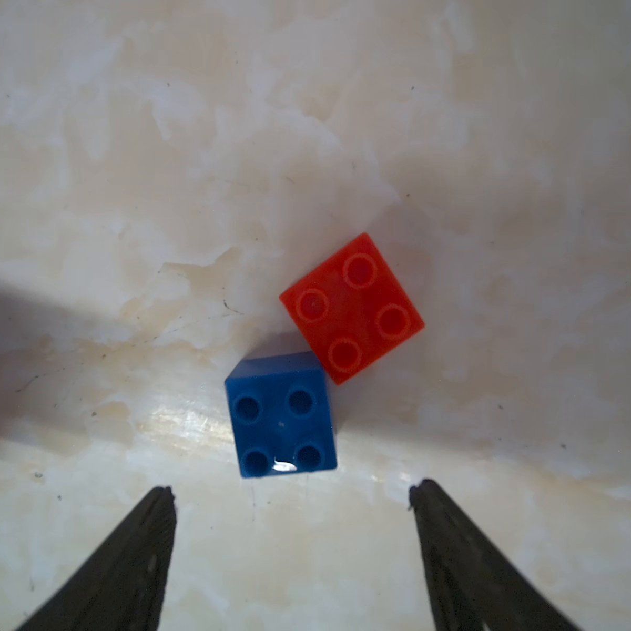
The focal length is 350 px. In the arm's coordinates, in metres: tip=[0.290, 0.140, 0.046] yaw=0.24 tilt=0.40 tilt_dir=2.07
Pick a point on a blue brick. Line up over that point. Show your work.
Blue brick: at (276, 388)
Spot straight below the gripper: (303, 473)
Offset right in the picture ≈ -0.008 m
Offset up in the picture ≈ 0.025 m
Picture right, in the arm's axes = (cos(yaw), sin(yaw)) = (cos(0.24), sin(0.24)) = (0.971, 0.238)
Picture up, in the arm's axes = (-sin(yaw), cos(yaw)) = (-0.238, 0.971)
Move = offset right × picture right + offset up × picture up = -0.008 × (0.971, 0.238) + 0.025 × (-0.238, 0.971) = (-0.014, 0.022) m
Goal = tip + move = (0.290, 0.140) + (-0.014, 0.022) = (0.276, 0.162) m
Length of the move = √((-0.014)² + 0.022²) = 0.026 m
Lined up before the move (within 0.02 m)? 0.026 ≥ 0.02, so no
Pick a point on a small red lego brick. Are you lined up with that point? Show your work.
Small red lego brick: at (350, 307)
Spot straight below the gripper: (303, 473)
Offset right in the picture ≈ 0.014 m
Offset up in the picture ≈ 0.049 m
Picture right, in the arm's axes = (cos(yaw), sin(yaw)) = (cos(0.24), sin(0.24)) = (0.971, 0.238)
Picture up, in the arm's axes = (-sin(yaw), cos(yaw)) = (-0.238, 0.971)
Move = offset right × picture right + offset up × picture up = 0.014 × (0.971, 0.238) + 0.049 × (-0.238, 0.971) = (0.002, 0.051) m
Goal = tip + move = (0.290, 0.140) + (0.002, 0.051) = (0.292, 0.191) m
Length of the move = √(0.002² + 0.051²) = 0.051 m
Lined up (within 0.02 m)? 0.051 ≥ 0.02, so no
